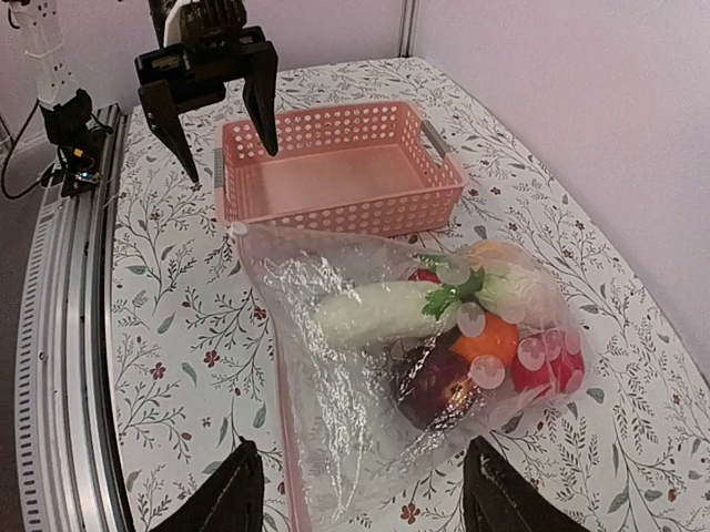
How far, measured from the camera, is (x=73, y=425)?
0.996 ft

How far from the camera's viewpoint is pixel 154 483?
284 millimetres

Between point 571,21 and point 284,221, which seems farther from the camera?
point 571,21

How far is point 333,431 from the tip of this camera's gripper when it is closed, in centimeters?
25.8

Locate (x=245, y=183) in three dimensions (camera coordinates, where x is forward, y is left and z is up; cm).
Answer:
(52.7, 16.1, 11.7)

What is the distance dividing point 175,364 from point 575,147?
65.2 cm

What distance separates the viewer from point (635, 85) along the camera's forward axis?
1.278 feet

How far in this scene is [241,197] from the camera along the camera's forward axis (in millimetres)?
506

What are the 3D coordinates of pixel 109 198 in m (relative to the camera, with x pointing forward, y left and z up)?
(0.509, 0.394, 0.103)

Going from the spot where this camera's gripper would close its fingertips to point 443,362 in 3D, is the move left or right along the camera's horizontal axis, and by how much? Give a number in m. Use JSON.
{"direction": "right", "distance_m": 0.072}

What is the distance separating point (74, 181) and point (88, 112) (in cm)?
12.0

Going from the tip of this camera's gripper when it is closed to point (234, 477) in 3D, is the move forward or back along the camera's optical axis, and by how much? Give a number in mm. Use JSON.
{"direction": "back", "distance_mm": 21}

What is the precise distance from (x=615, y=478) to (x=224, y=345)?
1.483 feet

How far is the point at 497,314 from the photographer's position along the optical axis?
0.32 meters

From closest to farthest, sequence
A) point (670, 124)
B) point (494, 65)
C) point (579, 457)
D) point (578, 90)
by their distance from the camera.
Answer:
1. point (579, 457)
2. point (670, 124)
3. point (578, 90)
4. point (494, 65)

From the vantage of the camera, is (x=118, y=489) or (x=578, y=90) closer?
(x=118, y=489)

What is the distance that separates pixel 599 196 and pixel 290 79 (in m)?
0.65

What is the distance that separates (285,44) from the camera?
772mm

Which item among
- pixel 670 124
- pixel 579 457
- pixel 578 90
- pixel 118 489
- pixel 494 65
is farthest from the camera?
pixel 494 65

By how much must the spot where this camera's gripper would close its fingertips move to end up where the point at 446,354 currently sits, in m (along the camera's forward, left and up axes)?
(0.214, -0.075, -0.024)

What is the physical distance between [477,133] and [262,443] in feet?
2.00

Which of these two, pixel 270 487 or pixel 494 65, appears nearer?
pixel 270 487

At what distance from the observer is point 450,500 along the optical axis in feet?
0.97

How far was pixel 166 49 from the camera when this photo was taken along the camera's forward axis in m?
0.22

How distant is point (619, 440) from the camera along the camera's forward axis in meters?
0.32

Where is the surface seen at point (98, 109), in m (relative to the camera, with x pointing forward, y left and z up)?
(0.689, 0.602, 0.361)

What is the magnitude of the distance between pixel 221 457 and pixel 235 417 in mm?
43
